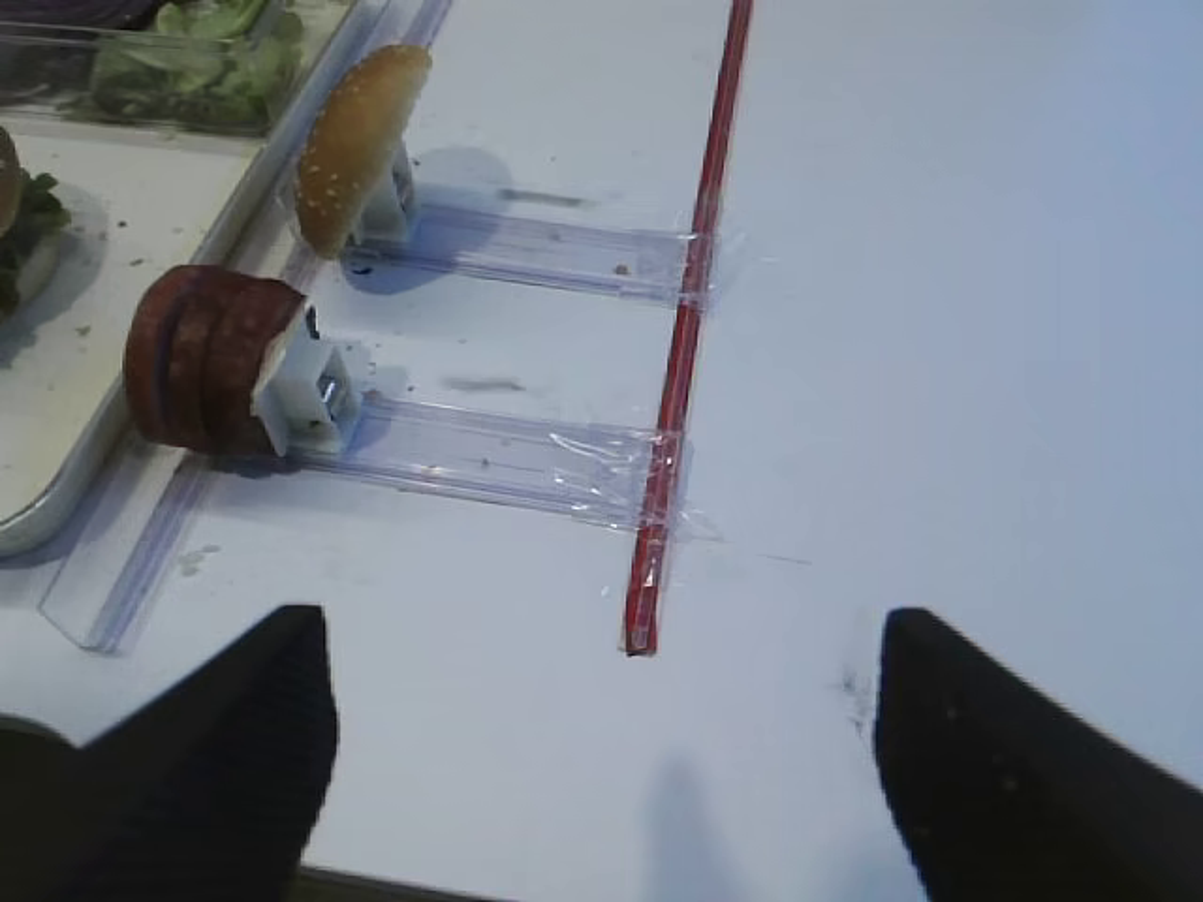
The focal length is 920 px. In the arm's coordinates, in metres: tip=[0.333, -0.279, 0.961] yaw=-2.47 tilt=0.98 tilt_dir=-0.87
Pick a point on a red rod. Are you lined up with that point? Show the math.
Red rod: pixel (653, 536)
Spot straight below the gripper: (629, 884)
Offset right in the picture ≈ 0.011 m
Offset up in the picture ≈ 0.110 m
Picture right, in the arm's axes = (cos(yaw), sin(yaw)) = (cos(-2.47), sin(-2.47)) = (-0.783, -0.622)
Picture up, in the arm's axes = (-sin(yaw), cos(yaw)) = (0.622, -0.783)
Move = offset right × picture right + offset up × picture up = 0.011 × (-0.783, -0.622) + 0.110 × (0.622, -0.783) = (0.060, -0.093) m
Target = tip + move = (0.333, -0.279) + (0.060, -0.093) = (0.393, -0.372) m
Distance to move = √(0.060² + (-0.093)²) = 0.111 m
Lined up (within 0.02 m)? 0.111 ≥ 0.02, so no
